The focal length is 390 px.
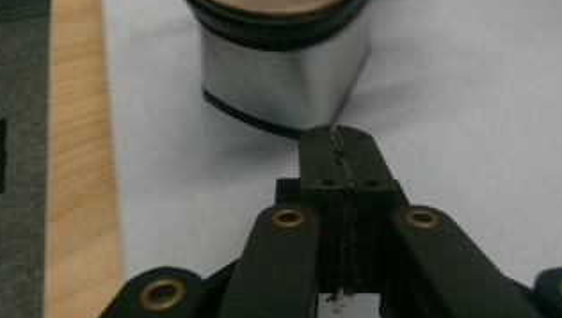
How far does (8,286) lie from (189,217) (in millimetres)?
835

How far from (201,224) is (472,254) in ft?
0.272

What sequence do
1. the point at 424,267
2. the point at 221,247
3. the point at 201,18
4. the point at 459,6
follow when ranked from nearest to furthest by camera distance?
1. the point at 424,267
2. the point at 201,18
3. the point at 221,247
4. the point at 459,6

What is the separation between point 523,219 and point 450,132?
37mm

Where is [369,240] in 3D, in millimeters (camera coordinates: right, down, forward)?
(19, 17, 80)

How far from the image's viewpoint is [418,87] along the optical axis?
143mm

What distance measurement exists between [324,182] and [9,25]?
51.68 inches

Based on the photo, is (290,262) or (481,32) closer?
(290,262)

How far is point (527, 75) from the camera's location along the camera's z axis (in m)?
0.143

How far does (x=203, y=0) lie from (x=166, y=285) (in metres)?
0.067

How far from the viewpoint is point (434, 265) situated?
6.1cm

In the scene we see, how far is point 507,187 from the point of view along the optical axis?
12.2 centimetres

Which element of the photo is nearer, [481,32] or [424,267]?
[424,267]

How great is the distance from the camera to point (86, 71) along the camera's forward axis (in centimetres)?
18.2

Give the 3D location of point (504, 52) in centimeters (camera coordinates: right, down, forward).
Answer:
(8.9, -4.3, 14.9)

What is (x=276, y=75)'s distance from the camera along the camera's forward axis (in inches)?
4.41

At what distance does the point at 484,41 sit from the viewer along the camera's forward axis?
15.2cm

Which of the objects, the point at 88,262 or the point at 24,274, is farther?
the point at 24,274

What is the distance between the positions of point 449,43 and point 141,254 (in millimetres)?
138

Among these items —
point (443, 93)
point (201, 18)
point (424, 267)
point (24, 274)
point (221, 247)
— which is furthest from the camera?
point (24, 274)

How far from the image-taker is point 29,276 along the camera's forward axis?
30.29 inches

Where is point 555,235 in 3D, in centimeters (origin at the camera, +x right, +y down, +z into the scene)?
(8.6, 2.4, 11.4)

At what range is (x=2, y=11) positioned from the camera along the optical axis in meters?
1.129
